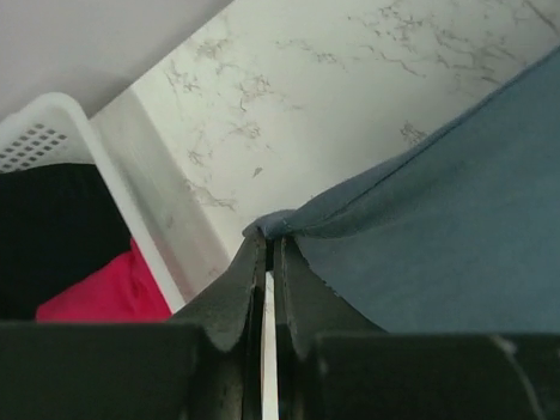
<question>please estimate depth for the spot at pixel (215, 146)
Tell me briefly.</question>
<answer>Roughly 19.3 inches from the viewpoint.</answer>
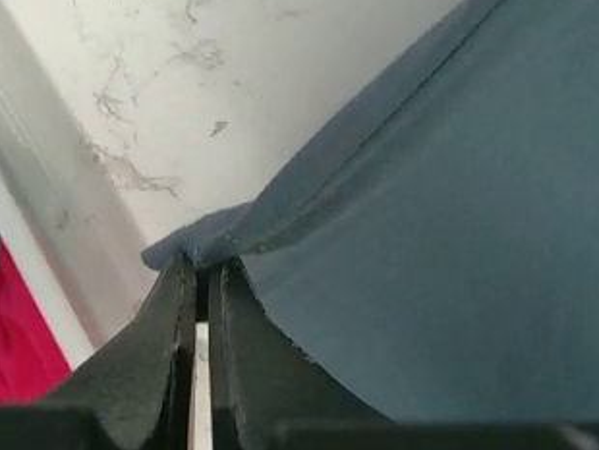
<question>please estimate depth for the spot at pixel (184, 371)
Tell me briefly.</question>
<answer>Roughly 3.6 inches from the viewpoint.</answer>
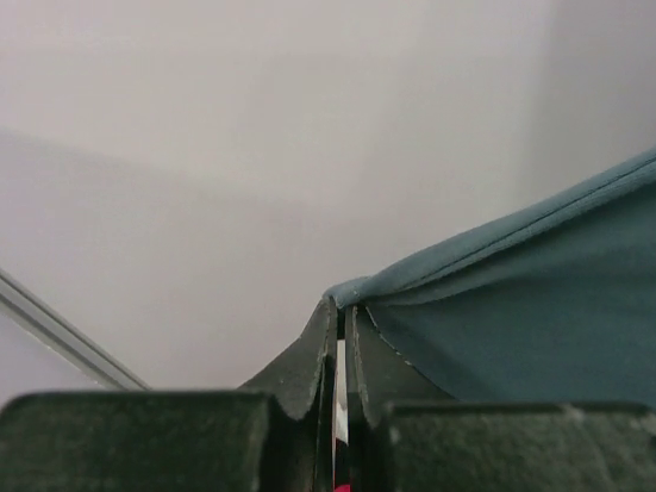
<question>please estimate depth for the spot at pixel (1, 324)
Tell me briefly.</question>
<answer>Roughly 24.3 inches from the viewpoint.</answer>
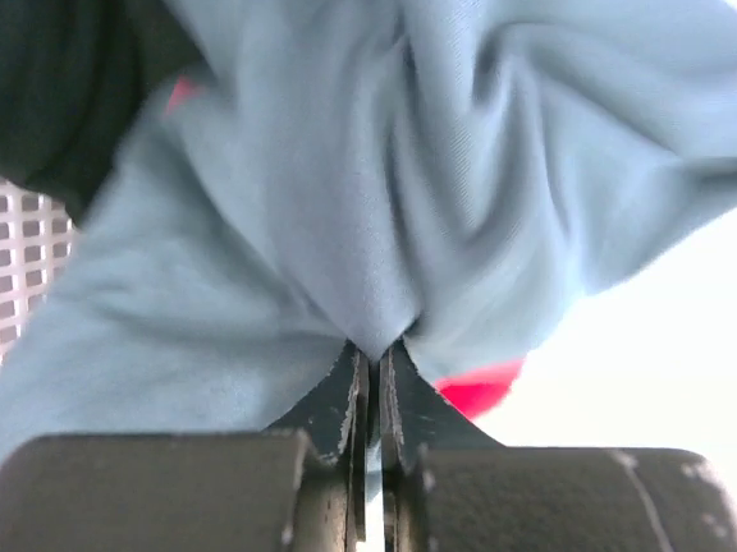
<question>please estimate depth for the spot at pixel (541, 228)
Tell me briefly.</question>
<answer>Roughly 5.4 inches from the viewpoint.</answer>
